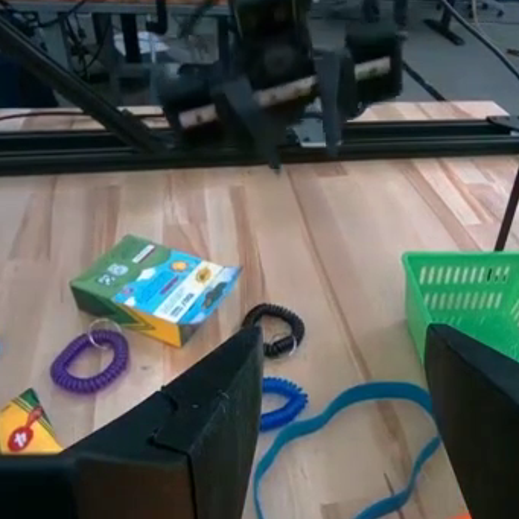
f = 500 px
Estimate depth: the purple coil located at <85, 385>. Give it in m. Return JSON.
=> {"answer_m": 0.331}
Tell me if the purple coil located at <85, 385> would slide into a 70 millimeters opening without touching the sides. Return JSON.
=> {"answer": true}
